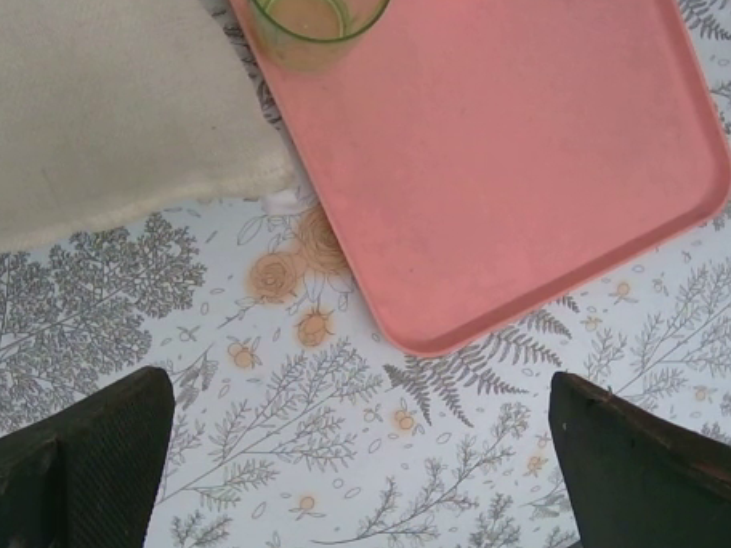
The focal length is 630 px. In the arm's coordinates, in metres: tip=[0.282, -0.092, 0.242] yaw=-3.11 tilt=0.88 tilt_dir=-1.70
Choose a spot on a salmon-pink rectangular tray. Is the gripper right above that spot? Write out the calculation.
Salmon-pink rectangular tray: pixel (516, 133)
Where the gripper would land: (291, 333)
Gap right in the picture ≈ 0.144 m
Gap up in the picture ≈ 0.126 m
Picture right, in the arm's axes = (cos(yaw), sin(yaw)) = (cos(-3.11), sin(-3.11)) = (-1.000, -0.032)
Picture up, in the arm's axes = (-sin(yaw), cos(yaw)) = (0.032, -1.000)
Move = gap right * picture right + gap up * picture up = 0.144 * (-1.000, -0.032) + 0.126 * (0.032, -1.000) = (-0.140, -0.131) m
Goal = tip + move = (0.282, -0.092) + (-0.140, -0.131) = (0.142, -0.223) m
Distance to move = sqrt((-0.140)^2 + (-0.131)^2) = 0.192 m
Lined up (within 0.02 m)? 0.192 >= 0.02, so no
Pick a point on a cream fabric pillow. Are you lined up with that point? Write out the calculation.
Cream fabric pillow: pixel (47, 90)
Where the gripper would land: (291, 333)
Gap right in the picture ≈ -0.102 m
Gap up in the picture ≈ 0.101 m
Picture right, in the arm's axes = (cos(yaw), sin(yaw)) = (cos(-3.11), sin(-3.11)) = (-1.000, -0.032)
Picture up, in the arm's axes = (-sin(yaw), cos(yaw)) = (0.032, -1.000)
Move = gap right * picture right + gap up * picture up = -0.102 * (-1.000, -0.032) + 0.101 * (0.032, -1.000) = (0.105, -0.098) m
Goal = tip + move = (0.282, -0.092) + (0.105, -0.098) = (0.387, -0.190) m
Distance to move = sqrt(0.105^2 + (-0.098)^2) = 0.144 m
Lined up (within 0.02 m)? 0.144 >= 0.02, so no
